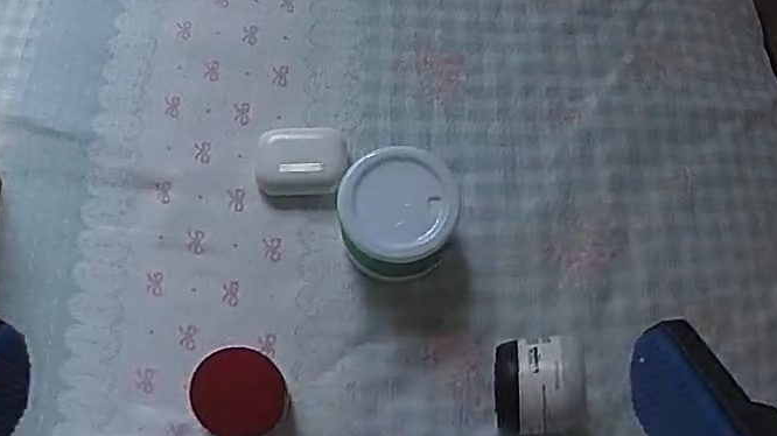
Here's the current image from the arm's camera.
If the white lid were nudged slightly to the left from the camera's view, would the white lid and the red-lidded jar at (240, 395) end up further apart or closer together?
closer together

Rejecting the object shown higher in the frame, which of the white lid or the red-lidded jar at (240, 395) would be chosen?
the red-lidded jar

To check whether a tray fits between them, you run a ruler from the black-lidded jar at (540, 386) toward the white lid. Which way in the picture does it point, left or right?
left

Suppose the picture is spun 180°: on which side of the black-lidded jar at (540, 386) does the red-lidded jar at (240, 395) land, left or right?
right

